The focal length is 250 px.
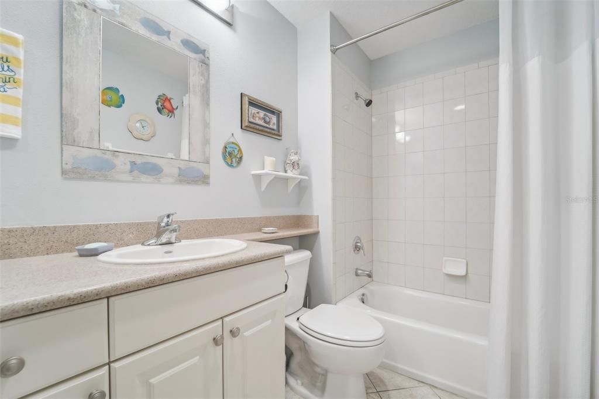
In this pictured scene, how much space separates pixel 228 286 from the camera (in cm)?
86

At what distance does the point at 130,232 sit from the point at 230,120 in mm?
814

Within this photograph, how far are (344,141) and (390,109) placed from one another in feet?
2.29

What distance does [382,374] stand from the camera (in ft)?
5.30

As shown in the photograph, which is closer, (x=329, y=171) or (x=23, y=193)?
(x=23, y=193)

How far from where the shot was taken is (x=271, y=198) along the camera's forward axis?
1777 millimetres

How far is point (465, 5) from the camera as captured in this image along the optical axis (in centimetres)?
178

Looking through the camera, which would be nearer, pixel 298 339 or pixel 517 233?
pixel 517 233

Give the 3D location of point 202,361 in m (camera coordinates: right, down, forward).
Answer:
(-0.31, 0.52, 0.80)

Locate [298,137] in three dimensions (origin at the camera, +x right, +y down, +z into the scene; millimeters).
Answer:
(-12, -501, 2012)

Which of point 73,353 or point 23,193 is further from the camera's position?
point 23,193

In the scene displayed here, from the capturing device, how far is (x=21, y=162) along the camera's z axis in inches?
33.5

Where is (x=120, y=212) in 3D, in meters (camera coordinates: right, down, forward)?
(-0.77, 0.05, 1.08)

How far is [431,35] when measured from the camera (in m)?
2.10

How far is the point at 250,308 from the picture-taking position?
94 centimetres

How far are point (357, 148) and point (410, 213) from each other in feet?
2.46

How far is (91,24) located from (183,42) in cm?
39

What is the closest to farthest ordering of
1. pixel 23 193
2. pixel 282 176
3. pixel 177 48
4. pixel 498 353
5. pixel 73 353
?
pixel 73 353 → pixel 23 193 → pixel 498 353 → pixel 177 48 → pixel 282 176

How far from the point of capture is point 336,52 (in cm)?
192

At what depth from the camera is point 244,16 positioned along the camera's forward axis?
5.28 feet

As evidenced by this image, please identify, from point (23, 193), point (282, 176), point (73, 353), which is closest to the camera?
point (73, 353)

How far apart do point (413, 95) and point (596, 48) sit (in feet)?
4.57

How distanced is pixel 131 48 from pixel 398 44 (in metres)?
2.08
